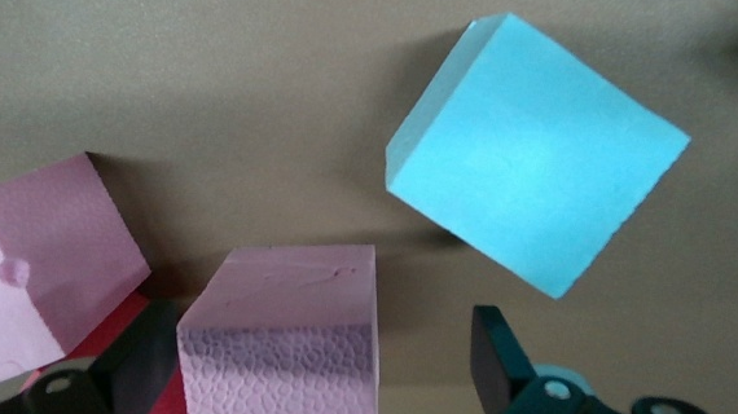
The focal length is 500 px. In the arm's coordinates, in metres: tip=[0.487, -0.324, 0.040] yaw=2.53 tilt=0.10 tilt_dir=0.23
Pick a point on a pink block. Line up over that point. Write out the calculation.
Pink block: pixel (281, 335)
Where the gripper would land: (324, 330)
Offset right in the picture ≈ -0.011 m
Offset up in the picture ≈ 0.006 m
Picture right, in the arm's axes = (cos(yaw), sin(yaw)) = (cos(2.53), sin(2.53)) = (-0.819, 0.574)
Picture up, in the arm's axes = (-sin(yaw), cos(yaw)) = (-0.574, -0.819)
Move = offset right * picture right + offset up * picture up = -0.011 * (-0.819, 0.574) + 0.006 * (-0.574, -0.819) = (0.006, -0.011) m
Target = tip + move = (0.487, -0.324) + (0.006, -0.011) = (0.493, -0.335) m
Distance to move = sqrt(0.006^2 + (-0.011)^2) = 0.013 m
Lined up before moving (within 0.02 m)? 0.013 < 0.02, so yes
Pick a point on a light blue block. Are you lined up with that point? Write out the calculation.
Light blue block: pixel (540, 167)
Where the gripper would land: (324, 330)
Offset right in the picture ≈ 0.063 m
Offset up in the picture ≈ 0.056 m
Picture right, in the arm's axes = (cos(yaw), sin(yaw)) = (cos(2.53), sin(2.53)) = (-0.819, 0.574)
Picture up, in the arm's axes = (-sin(yaw), cos(yaw)) = (-0.574, -0.819)
Move = offset right * picture right + offset up * picture up = 0.063 * (-0.819, 0.574) + 0.056 * (-0.574, -0.819) = (-0.084, -0.010) m
Target = tip + move = (0.487, -0.324) + (-0.084, -0.010) = (0.403, -0.334) m
Distance to move = sqrt((-0.084)^2 + (-0.010)^2) = 0.085 m
Lined up (within 0.02 m)? 0.085 >= 0.02, so no
